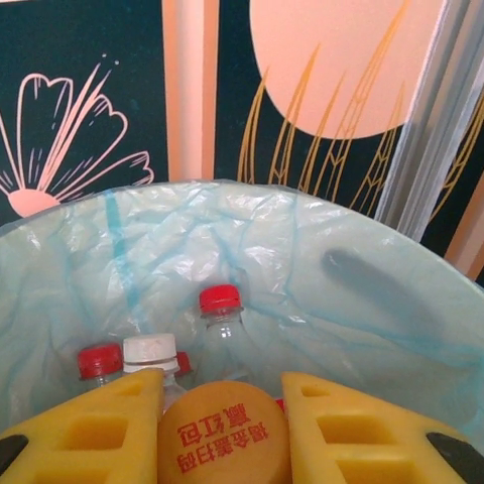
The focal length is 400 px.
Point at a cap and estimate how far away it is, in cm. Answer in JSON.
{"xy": [100, 360], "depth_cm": 26.1}
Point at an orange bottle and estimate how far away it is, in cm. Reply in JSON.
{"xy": [224, 434], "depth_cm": 7.5}
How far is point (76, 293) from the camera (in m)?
0.243
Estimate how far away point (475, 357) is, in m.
0.179
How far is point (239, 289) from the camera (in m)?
0.286
